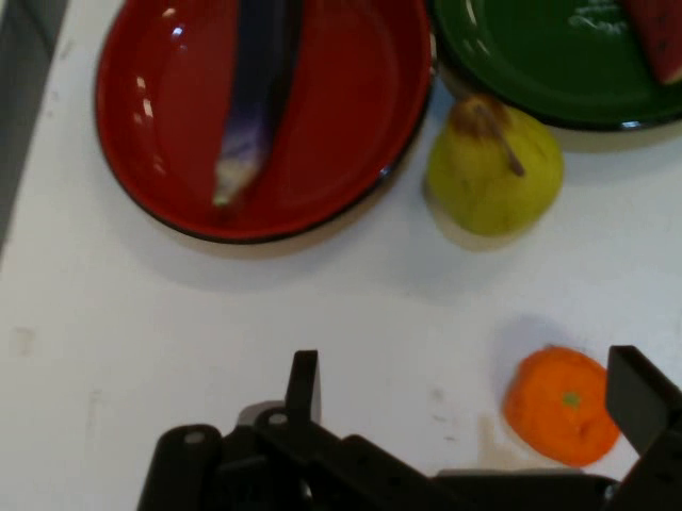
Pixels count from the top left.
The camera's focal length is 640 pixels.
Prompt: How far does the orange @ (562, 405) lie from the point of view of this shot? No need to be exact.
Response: approximately 34 centimetres

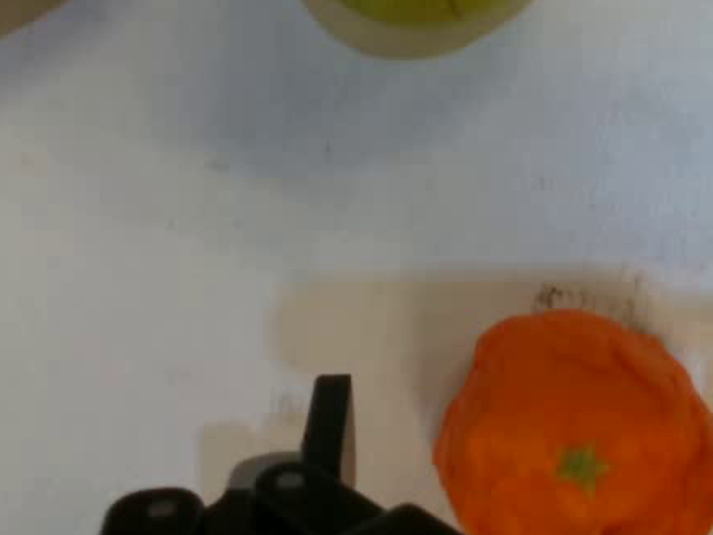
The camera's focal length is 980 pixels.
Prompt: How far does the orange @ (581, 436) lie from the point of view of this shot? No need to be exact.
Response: approximately 20 centimetres

